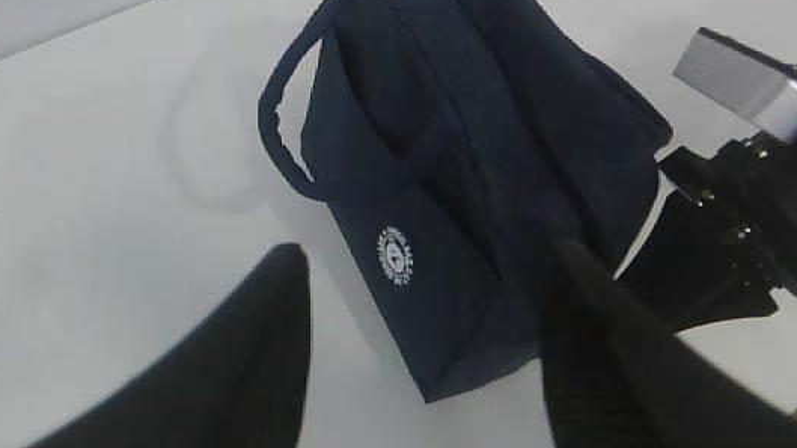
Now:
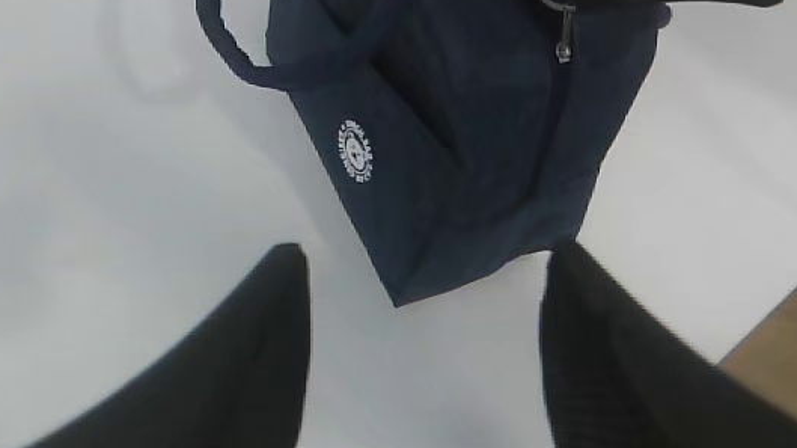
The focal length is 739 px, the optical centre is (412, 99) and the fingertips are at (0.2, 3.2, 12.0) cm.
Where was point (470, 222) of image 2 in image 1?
[503, 333]
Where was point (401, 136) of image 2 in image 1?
[444, 248]
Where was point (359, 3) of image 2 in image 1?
[410, 131]
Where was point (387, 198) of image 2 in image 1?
[425, 302]
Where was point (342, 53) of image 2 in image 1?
[394, 172]
